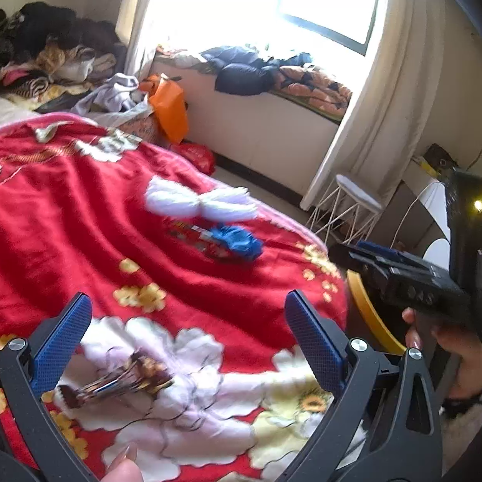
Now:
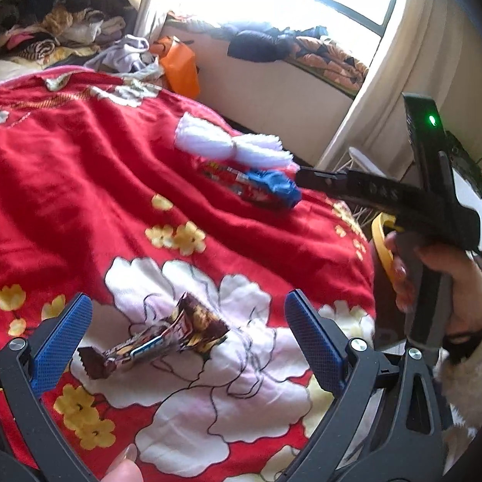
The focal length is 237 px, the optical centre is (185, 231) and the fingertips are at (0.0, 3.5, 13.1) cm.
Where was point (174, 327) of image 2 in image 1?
[127, 374]
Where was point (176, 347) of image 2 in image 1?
[130, 389]
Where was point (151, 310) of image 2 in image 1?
[113, 360]
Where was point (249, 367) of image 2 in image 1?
[192, 407]
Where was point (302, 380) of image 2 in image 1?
[247, 418]
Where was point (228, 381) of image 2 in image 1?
[173, 417]
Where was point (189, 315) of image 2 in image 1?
[139, 365]
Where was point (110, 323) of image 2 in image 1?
[81, 368]
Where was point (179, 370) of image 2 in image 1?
[135, 405]
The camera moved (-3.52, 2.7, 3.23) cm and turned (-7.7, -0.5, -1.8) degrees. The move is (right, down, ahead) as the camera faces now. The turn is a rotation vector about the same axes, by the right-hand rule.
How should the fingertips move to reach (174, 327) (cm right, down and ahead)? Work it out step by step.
Match in image 1: (127, 374)
Lens distortion: too large to triangulate
Depth by eye ≈ 11.7 cm
Right of the camera ≈ -0.5 cm
Down from the camera ≈ 5.0 cm
From the fingertips = (right, down, depth) - fingertips = (-0.5, 5.0, 11.7) - (0.0, 3.5, 13.1) = (-0.5, 1.5, -1.4) cm
Between the fingers? maybe
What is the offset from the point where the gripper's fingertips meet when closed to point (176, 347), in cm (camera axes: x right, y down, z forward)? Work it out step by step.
Match in image 1: (130, 389)
Lens distortion: too large to triangulate
Depth by eye ≈ 11.6 cm
Right of the camera ≈ -0.4 cm
Down from the camera ≈ 6.2 cm
From the fingertips = (right, down, depth) - fingertips = (-0.4, 6.2, 11.6) - (0.0, 3.5, 13.1) = (-0.4, 2.7, -1.5) cm
Between the fingers? no
